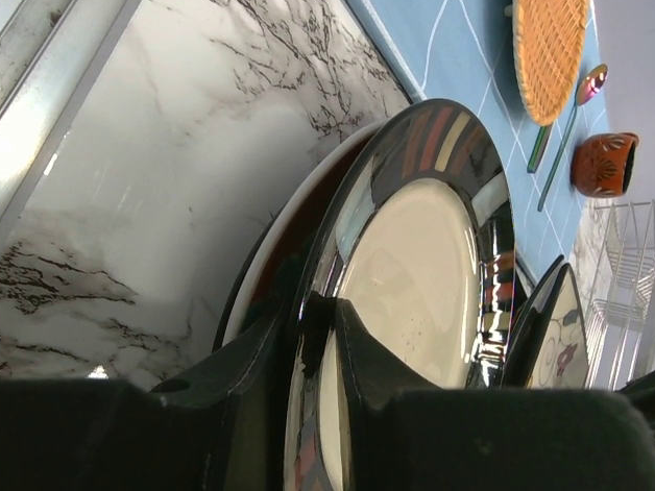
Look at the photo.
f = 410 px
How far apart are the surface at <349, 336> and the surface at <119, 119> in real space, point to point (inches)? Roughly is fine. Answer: 4 inches
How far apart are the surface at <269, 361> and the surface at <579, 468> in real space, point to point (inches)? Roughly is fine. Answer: 3 inches
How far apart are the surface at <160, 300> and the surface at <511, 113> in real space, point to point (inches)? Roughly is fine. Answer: 13 inches
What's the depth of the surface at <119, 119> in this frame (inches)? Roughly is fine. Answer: 5 inches
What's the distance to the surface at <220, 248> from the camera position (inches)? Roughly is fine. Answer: 6 inches
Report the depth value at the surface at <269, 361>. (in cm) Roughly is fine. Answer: 9 centimetres
